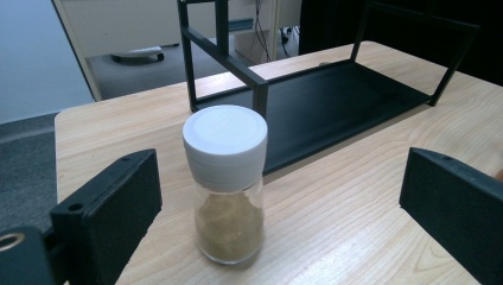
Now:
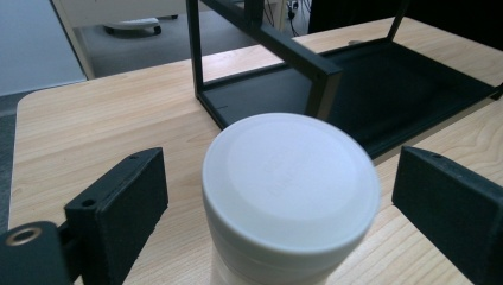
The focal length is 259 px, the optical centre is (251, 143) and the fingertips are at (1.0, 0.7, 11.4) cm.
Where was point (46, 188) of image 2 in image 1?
[81, 174]
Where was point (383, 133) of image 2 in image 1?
[333, 132]
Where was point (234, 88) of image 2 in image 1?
[220, 102]
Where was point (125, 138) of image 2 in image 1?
[136, 140]
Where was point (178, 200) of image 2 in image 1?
[176, 180]
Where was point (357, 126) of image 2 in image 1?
[314, 127]
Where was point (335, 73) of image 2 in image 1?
[263, 84]
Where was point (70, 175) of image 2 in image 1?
[98, 165]
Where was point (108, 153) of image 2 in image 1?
[125, 151]
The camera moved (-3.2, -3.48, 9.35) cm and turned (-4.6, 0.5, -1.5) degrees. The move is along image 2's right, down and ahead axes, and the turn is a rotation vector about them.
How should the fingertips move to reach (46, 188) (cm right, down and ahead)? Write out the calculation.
In image 1: (81, 174)
Lens distortion: small
Corrected for the turn = (81, 174) rotated by (4.6, -0.5, 1.5) degrees = (78, 149)
Disparity in y = 149 − 188 = -39 px
Pixels from centre = 149 − 143 = 6 px
Depth = (focal length × move down − pixels from centre × move ahead) / disparity = (259 × (-3.48) − 6 × 9.35) / (-39) = (-901.32 − 56.1) / (-39) = -957.42 / (-39) = 24.5 cm
Right of the camera ≈ -19.6 cm
Down from the camera ≈ 4.3 cm
From the fingertips = (right, down, depth) − fingertips = (-19.6, 4.3, 24.5) − (1.0, 0.7, 11.4) = (-20.6, 3.6, 13.1) cm
Between the fingers? no
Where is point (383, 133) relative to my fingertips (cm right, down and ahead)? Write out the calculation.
In image 1: (333, 132)
Lens distortion: small
Corrected for the turn = (333, 132) rotated by (4.6, -0.5, 1.5) degrees = (332, 113)
Disparity in x = 332 − 383 = -51 px
Pixels from centre = 332 − 251 = 81 px
Depth = (focal length × move right − pixels from centre × move ahead) / disparity = (259 × (-3.2) − 81 × 9.35) / (-51) = (-828.8 − 757.35) / (-51) = -1586.15 / (-51) = 31.1 cm
Right of the camera ≈ 16.0 cm
Down from the camera ≈ -1.1 cm
From the fingertips = (right, down, depth) − fingertips = (16.0, -1.1, 31.1) − (1.0, 0.7, 11.4) = (15.0, -1.8, 19.7) cm
Between the fingers? no
